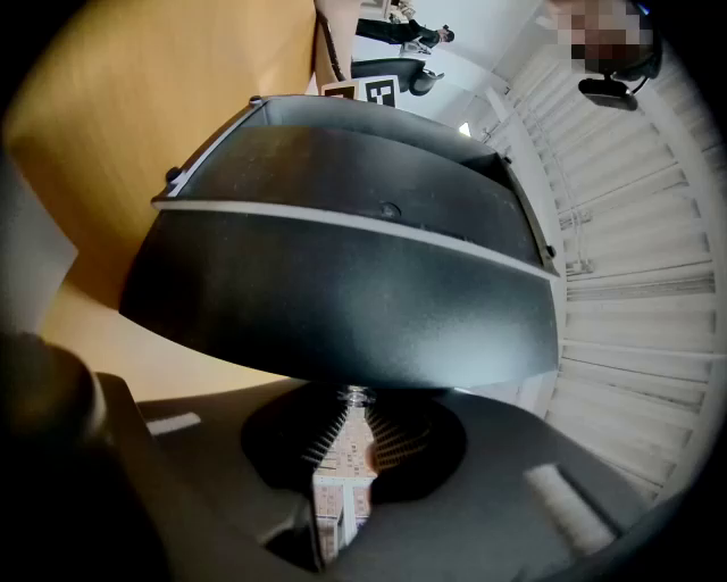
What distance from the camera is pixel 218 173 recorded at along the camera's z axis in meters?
0.063

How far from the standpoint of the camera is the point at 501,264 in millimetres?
71

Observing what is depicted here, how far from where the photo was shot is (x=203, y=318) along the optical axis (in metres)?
0.048

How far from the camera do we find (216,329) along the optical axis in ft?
0.157

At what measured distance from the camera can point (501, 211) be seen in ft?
0.281
